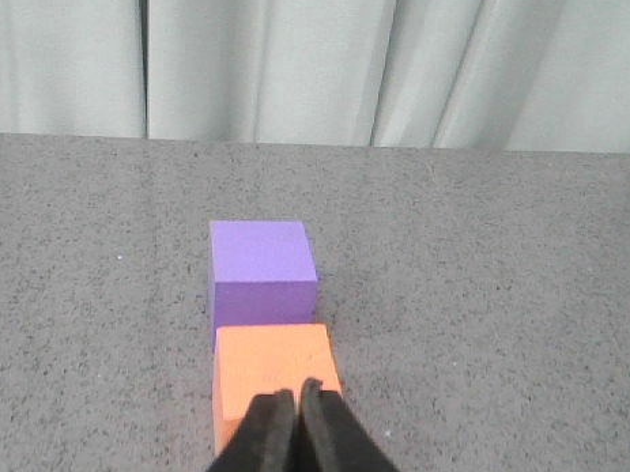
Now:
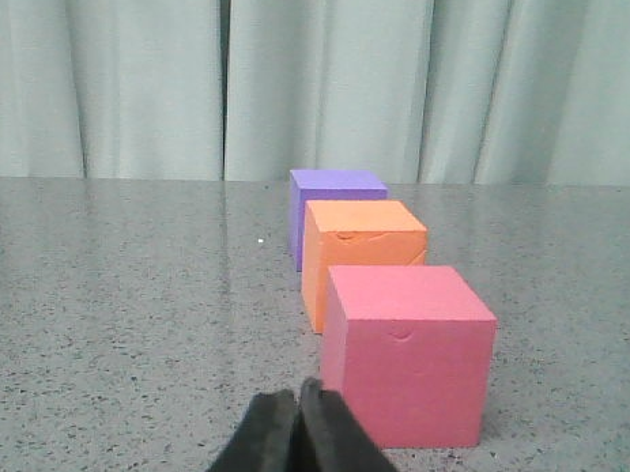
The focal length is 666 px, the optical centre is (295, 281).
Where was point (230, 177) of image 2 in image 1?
[155, 135]
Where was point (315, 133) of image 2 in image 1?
[255, 86]
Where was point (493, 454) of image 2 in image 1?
out of view
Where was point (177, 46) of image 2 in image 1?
out of view
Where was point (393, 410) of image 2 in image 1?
out of view
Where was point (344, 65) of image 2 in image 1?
[293, 14]
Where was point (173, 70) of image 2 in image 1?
[79, 12]
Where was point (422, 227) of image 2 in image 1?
hidden
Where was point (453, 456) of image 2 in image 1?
out of view
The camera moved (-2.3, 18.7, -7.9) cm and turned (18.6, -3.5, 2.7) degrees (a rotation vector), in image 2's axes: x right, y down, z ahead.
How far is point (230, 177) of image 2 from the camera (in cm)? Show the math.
Same point in image 1: (155, 135)
Lens distortion: small
Without the rotation = (155, 135) rotated by (-18.6, 3.5, -2.7) degrees = (198, 360)
Shift in y = 360 - 177 = 183 px
Pixels from centre = 360 - 281 = 79 px
Depth = (focal length · move down - pixels from centre · move ahead) / shift = (666 · 18.7 - 79 · (-7.9)) / 183 = (12454.2 - (-624.1)) / 183 = 13078.3 / 183 = 71.5 cm
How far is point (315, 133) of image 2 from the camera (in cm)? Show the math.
Same point in image 1: (255, 86)
Lens distortion: small
Without the rotation = (255, 86) rotated by (-18.6, 3.5, -2.7) degrees = (293, 309)
Shift in y = 309 - 133 = 176 px
Pixels from centre = 309 - 281 = 28 px
Depth = (focal length · move down - pixels from centre · move ahead) / shift = (666 · 18.7 - 28 · (-7.9)) / 176 = (12454.2 - (-221.2)) / 176 = 12675.4 / 176 = 72.0 cm
